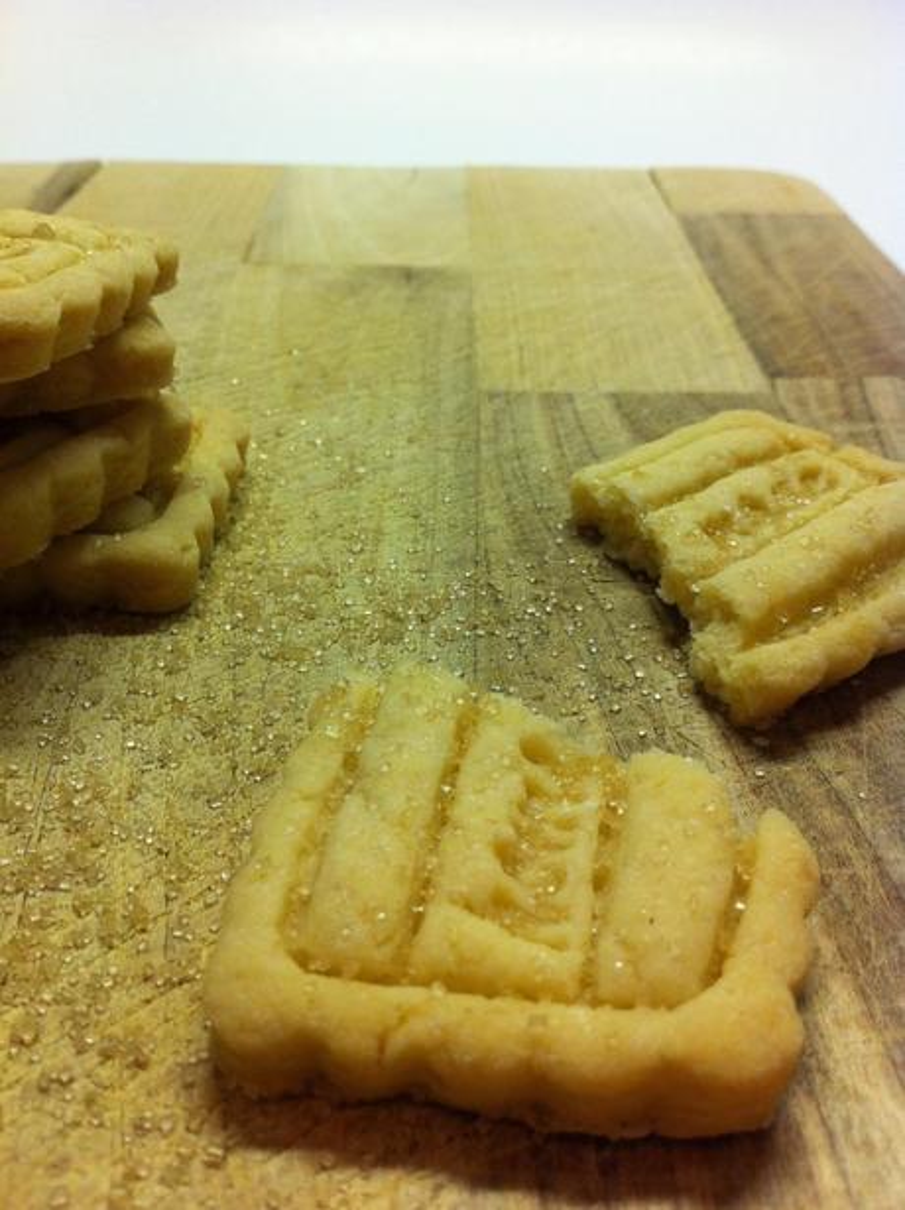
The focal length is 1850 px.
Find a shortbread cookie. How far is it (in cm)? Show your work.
Location: (512, 921)
Endpoints: (241, 874), (795, 980)
Apparent span = sqrt((795 - 241)^2 + (980 - 874)^2) = 564 px
True span ≈ 6.0 cm
Depth = focal length * true span / apparent span = 1850 * 6.0 / 564 = 19.7 cm
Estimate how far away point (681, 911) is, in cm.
19.7
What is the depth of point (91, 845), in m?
0.214
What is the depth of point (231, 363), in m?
0.294
